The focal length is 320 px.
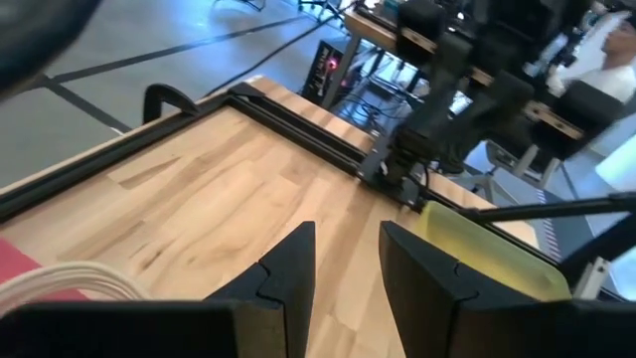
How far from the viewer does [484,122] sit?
26.1 centimetres

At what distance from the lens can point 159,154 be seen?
0.50 meters

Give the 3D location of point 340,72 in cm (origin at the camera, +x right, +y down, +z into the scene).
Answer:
(11.8, -63.9, 186.3)

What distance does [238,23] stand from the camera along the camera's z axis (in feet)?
11.26

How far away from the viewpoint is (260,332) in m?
0.04

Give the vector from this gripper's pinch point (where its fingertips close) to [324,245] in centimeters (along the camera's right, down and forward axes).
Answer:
(-0.3, 7.5, 37.8)

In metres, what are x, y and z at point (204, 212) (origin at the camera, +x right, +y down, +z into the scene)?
(-0.164, 0.042, 0.454)

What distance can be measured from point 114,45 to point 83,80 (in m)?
0.55

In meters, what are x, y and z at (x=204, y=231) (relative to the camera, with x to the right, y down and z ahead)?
(-0.155, 0.065, 0.431)

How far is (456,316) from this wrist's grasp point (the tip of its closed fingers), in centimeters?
5.4

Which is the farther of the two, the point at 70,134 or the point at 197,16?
the point at 197,16

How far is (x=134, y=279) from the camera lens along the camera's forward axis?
1.160ft

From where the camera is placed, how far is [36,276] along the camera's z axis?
9.38 inches

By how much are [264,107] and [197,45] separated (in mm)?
2485

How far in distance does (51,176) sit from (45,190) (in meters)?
0.02

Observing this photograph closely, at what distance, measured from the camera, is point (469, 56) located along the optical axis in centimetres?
25.9

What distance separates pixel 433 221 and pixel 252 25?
3.61 metres

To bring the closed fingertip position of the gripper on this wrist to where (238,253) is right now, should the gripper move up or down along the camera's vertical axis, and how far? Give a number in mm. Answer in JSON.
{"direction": "down", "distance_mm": 74}

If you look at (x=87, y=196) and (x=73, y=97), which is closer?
(x=87, y=196)

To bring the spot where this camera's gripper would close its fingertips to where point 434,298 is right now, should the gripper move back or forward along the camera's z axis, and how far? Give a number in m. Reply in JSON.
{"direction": "back", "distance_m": 0.043}

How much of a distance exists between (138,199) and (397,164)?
0.43m

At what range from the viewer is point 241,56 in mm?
2910

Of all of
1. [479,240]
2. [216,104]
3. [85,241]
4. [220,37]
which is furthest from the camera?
[220,37]

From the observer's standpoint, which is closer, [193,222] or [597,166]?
[193,222]

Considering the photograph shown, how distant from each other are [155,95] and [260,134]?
0.20 meters

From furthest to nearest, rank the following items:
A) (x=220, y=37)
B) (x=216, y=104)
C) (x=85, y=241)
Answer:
(x=220, y=37), (x=216, y=104), (x=85, y=241)

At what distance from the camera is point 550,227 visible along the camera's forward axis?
2.60 m
